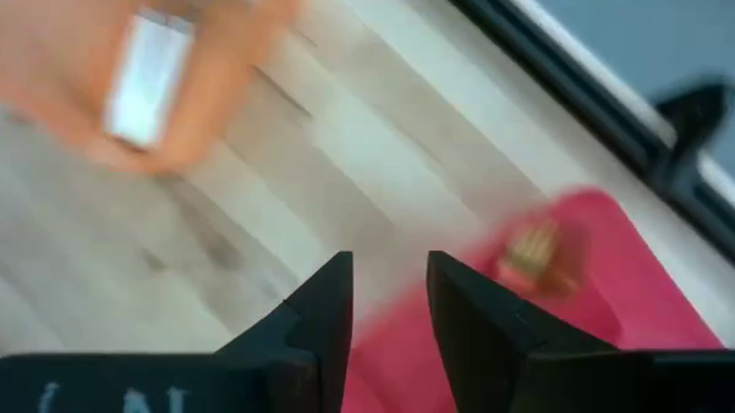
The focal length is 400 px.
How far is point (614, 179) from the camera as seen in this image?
0.271 metres

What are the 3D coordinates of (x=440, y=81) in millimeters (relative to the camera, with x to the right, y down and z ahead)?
(51, -88, 277)

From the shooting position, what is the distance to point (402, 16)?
0.279 metres

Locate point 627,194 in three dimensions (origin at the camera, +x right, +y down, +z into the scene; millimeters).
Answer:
(176, -8, 270)

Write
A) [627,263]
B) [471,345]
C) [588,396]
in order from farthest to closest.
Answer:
[627,263] → [471,345] → [588,396]

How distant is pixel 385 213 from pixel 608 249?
0.150 meters

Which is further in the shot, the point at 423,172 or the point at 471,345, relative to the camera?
the point at 423,172

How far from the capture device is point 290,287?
27.1 cm

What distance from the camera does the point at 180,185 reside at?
0.902ft

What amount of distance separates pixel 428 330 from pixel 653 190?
7.08 inches

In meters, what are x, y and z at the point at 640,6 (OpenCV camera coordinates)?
(0.197, -0.144, 0.286)

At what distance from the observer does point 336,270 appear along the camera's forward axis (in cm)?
9.1

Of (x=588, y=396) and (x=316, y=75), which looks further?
(x=316, y=75)

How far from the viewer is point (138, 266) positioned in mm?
273

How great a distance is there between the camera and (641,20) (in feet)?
0.936

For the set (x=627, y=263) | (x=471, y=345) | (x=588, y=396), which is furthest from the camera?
(x=627, y=263)

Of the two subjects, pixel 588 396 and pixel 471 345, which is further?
pixel 471 345

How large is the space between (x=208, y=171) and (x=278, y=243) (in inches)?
2.78

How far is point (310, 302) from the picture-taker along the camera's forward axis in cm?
7.4

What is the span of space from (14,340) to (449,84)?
352 mm

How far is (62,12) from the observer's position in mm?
282

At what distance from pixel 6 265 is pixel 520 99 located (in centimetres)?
37.8

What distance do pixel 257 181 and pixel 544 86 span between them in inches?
8.23
